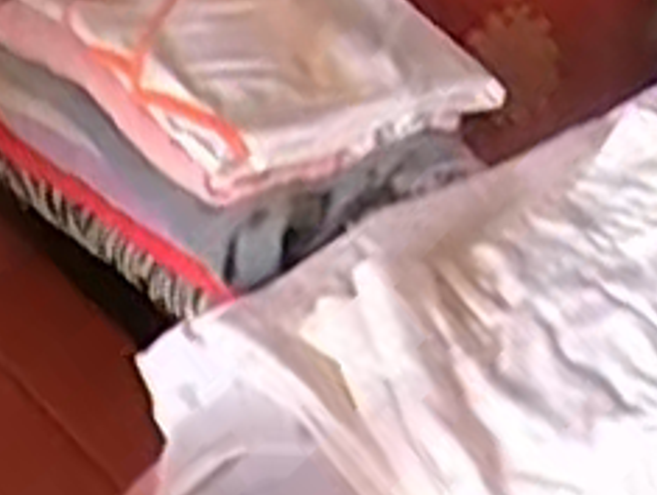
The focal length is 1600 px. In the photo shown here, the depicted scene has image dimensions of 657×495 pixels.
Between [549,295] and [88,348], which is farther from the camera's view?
[88,348]

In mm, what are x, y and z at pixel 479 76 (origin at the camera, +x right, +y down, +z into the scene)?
(75, -85, 795)

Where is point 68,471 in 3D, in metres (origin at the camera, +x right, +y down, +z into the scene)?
(-0.128, 0.110, 0.800)

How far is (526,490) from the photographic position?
0.555m

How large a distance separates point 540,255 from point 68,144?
11.53 inches

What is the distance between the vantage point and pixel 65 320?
866mm

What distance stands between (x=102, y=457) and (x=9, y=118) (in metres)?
0.200

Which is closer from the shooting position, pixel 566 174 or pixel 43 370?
pixel 566 174

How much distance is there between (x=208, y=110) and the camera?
73.0cm

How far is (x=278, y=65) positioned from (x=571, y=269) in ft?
0.628

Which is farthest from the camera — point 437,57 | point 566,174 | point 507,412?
point 437,57

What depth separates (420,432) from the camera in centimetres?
58.0

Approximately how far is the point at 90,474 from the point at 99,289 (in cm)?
12.1

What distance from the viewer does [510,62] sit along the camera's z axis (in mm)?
1073

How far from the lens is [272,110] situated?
0.738 m

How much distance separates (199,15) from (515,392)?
0.293 metres

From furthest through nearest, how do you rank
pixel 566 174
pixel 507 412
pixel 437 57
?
pixel 437 57
pixel 566 174
pixel 507 412

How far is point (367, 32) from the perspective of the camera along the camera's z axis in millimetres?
796

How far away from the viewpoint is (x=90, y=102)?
2.639 feet

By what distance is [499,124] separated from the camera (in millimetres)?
1076

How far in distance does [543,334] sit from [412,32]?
246 mm

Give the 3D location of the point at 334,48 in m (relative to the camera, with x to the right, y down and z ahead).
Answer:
(0.003, -0.097, 0.782)

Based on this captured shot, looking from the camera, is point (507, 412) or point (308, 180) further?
point (308, 180)
